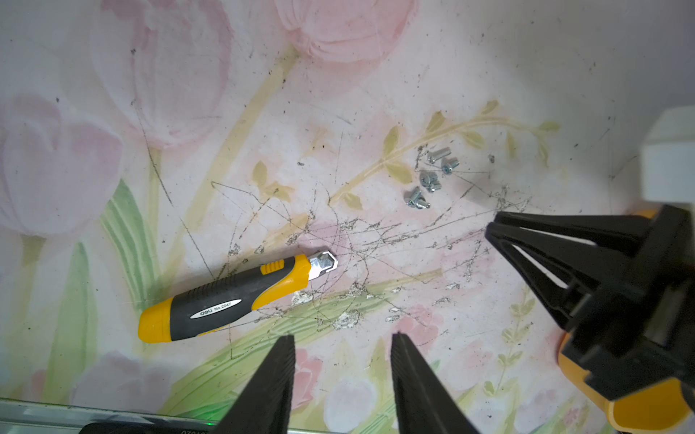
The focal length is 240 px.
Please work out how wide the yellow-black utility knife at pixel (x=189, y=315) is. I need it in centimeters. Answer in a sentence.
Width-wise, the yellow-black utility knife at pixel (x=189, y=315) comes in at 3.3 cm.

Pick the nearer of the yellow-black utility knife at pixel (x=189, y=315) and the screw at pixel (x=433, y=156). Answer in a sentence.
The yellow-black utility knife at pixel (x=189, y=315) and the screw at pixel (x=433, y=156) differ in depth, and the closer of them is the yellow-black utility knife.

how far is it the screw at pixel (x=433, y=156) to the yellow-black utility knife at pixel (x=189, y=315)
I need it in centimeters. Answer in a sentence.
A straight line from the screw at pixel (x=433, y=156) to the yellow-black utility knife at pixel (x=189, y=315) would be 23.9 cm long.

